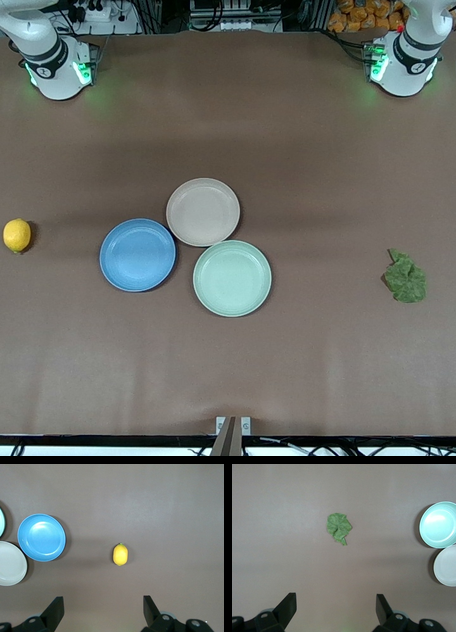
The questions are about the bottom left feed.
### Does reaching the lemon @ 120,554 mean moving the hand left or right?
From what I can see, right.

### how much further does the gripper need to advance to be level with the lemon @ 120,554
360 mm.

